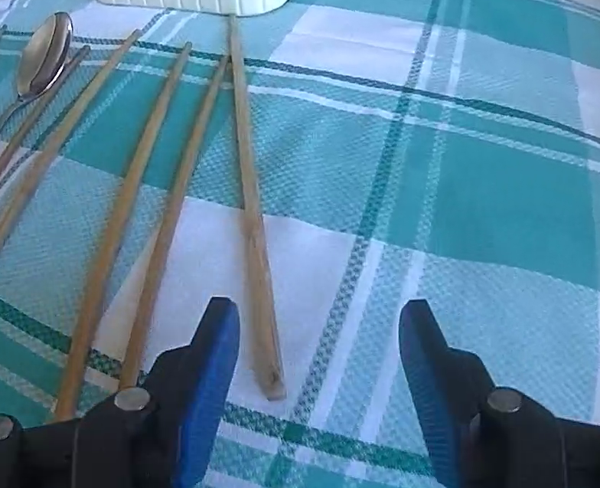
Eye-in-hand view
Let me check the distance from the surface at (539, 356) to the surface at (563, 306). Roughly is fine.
roughly 1 inch
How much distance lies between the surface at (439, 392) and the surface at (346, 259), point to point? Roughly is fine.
roughly 4 inches
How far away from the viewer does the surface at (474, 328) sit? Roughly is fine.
roughly 6 inches
